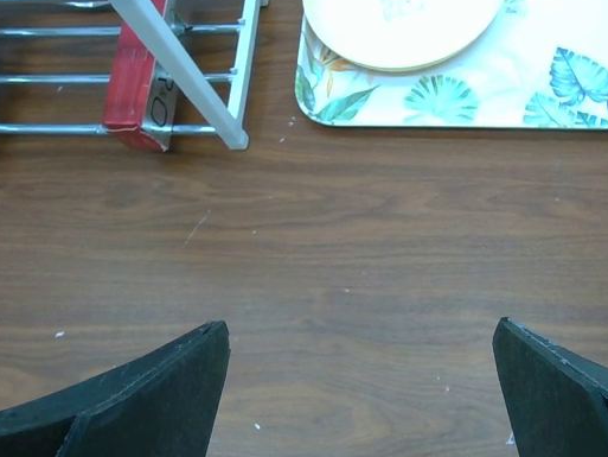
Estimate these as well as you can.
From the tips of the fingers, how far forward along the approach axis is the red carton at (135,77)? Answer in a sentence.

Measured along the approach axis, the fingertips are short of the red carton at (135,77) by 30.9cm.

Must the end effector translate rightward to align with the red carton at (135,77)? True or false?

false

